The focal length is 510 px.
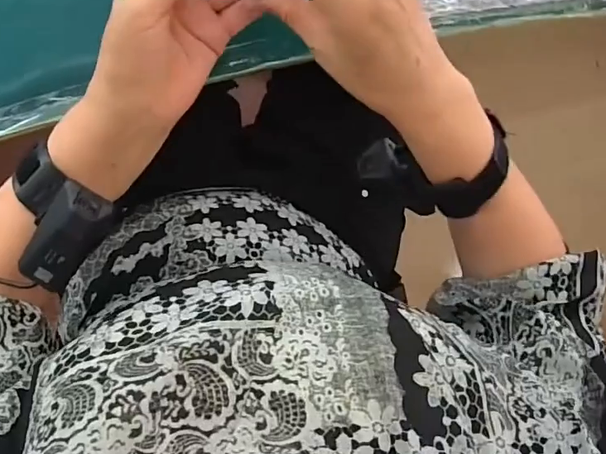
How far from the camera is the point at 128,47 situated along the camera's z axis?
24.8 cm

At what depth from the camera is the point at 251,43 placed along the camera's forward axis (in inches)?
14.36

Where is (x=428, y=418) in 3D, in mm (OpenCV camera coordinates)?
(62, 88, 222)

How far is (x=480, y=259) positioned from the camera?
0.35 metres

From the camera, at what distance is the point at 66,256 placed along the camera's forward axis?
0.26 metres

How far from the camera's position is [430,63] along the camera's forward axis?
10.73 inches

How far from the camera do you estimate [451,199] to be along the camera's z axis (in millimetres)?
328

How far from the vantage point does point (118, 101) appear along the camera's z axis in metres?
0.27

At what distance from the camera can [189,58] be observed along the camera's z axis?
28.7 cm

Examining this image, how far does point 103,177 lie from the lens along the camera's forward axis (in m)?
0.28
